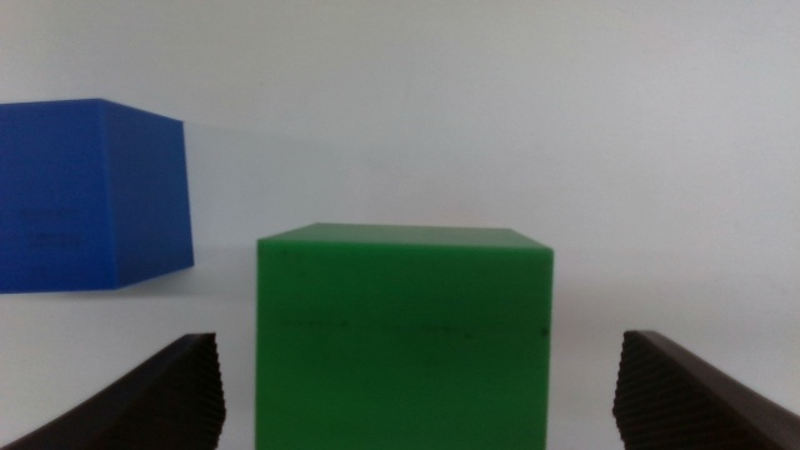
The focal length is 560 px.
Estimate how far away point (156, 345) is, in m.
0.190
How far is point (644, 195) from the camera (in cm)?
18.5
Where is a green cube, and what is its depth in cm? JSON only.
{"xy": [404, 308], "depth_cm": 10.7}
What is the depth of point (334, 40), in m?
0.186
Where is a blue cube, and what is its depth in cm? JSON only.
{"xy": [95, 226], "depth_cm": 14.5}
